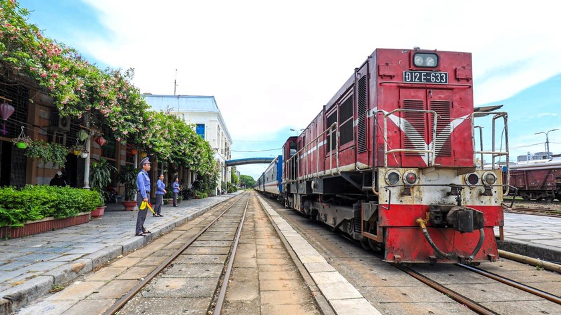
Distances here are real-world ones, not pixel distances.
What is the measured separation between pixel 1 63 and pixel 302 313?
7136 mm

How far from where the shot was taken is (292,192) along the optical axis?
1348 cm

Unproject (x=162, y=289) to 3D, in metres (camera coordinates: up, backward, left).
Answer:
(-1.65, -3.76, 1.48)

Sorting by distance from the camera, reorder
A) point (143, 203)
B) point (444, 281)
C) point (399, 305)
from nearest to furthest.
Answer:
point (399, 305)
point (444, 281)
point (143, 203)

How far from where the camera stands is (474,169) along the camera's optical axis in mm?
4547

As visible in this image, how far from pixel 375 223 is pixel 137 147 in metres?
11.2

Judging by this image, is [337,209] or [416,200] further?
[337,209]

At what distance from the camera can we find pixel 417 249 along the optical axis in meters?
4.48

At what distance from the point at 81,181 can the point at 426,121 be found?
11.9 metres

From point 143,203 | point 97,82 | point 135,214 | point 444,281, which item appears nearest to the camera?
point 444,281

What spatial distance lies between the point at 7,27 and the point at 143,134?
248 inches

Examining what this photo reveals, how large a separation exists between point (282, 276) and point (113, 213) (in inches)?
387

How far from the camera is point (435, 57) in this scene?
520cm

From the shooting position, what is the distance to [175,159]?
1784 centimetres

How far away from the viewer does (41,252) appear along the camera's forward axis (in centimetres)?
500

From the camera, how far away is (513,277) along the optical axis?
4254mm

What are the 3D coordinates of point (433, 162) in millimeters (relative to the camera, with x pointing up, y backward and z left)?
(-74, -4422, -2251)

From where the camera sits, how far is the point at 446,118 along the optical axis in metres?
5.07

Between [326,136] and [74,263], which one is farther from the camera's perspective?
[326,136]

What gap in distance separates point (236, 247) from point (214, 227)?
138 inches

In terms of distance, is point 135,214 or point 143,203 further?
point 135,214

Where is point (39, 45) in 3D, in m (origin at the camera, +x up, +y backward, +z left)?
(2.29, -6.11, 4.91)

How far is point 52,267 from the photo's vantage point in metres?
4.11
